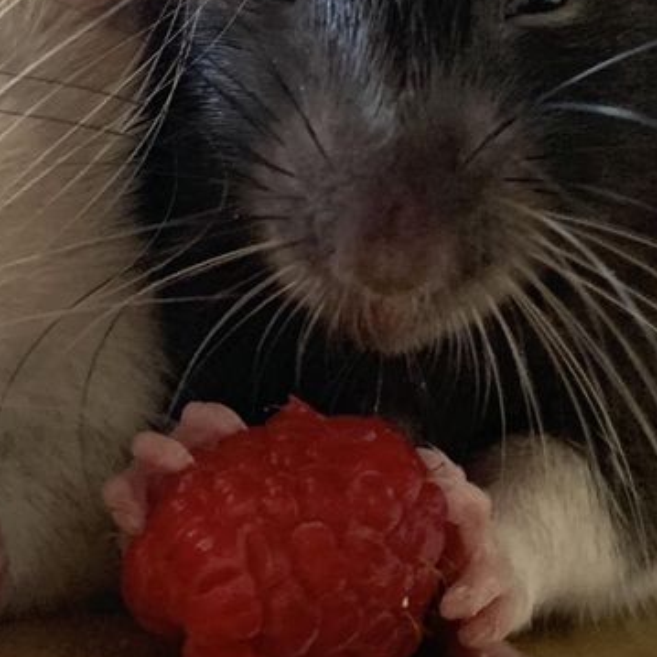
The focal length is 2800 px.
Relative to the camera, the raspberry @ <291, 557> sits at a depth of 19.7 cm.
